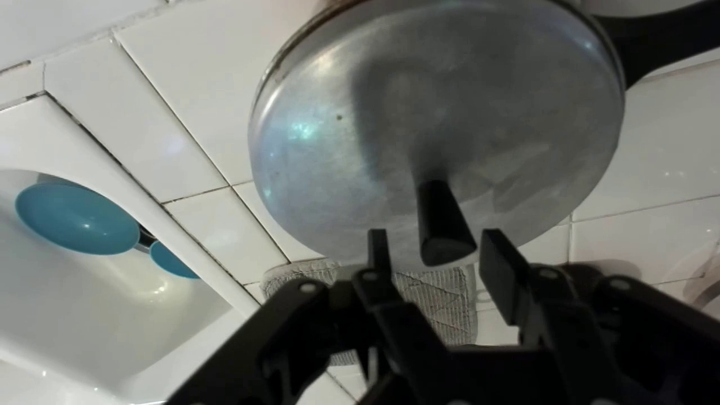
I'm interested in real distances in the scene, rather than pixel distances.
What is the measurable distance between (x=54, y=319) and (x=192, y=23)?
58.4cm

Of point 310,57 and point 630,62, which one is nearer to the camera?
point 310,57

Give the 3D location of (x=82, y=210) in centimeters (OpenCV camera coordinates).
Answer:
(-37.3, 0.7, 55.1)

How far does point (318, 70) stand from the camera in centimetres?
14.0

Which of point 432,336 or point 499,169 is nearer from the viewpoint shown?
point 432,336

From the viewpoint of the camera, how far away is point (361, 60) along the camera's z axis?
0.136 metres

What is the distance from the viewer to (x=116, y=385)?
24.95 inches

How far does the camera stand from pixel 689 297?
0.358 metres

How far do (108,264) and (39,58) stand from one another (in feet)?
1.775

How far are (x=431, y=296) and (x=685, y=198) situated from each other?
0.649 ft

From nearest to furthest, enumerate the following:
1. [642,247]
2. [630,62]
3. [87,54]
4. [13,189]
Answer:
[630,62], [87,54], [642,247], [13,189]

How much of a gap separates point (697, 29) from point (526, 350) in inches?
5.83

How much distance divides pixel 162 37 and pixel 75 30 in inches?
1.62

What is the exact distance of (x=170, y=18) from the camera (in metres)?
0.198

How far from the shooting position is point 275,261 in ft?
1.120

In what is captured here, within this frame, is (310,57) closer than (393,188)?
Yes

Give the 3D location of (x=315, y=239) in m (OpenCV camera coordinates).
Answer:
(-0.024, 0.018, 0.212)

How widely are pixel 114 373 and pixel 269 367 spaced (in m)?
0.694

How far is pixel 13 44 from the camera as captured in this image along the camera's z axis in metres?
0.207

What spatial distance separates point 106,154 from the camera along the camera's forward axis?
259 mm

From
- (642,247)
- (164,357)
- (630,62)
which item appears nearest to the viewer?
(630,62)

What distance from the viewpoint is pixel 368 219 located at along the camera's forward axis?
0.195 metres

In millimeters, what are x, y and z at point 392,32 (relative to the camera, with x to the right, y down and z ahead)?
(9, -54, 129)
